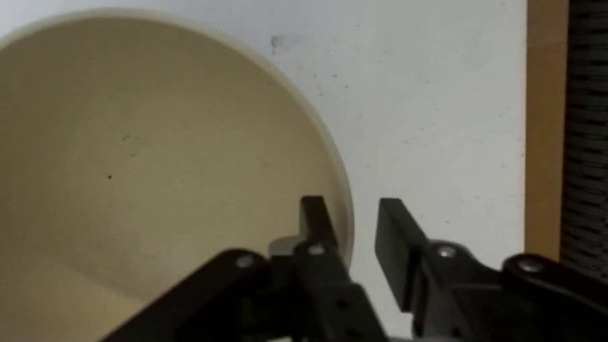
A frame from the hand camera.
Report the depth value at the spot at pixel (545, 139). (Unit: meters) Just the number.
0.283
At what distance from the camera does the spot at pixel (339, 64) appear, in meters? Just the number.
0.222
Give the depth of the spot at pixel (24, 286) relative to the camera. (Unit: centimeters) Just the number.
19.3
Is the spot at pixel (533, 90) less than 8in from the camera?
no
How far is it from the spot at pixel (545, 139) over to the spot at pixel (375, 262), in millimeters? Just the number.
120
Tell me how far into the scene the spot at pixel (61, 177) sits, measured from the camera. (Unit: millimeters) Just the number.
202
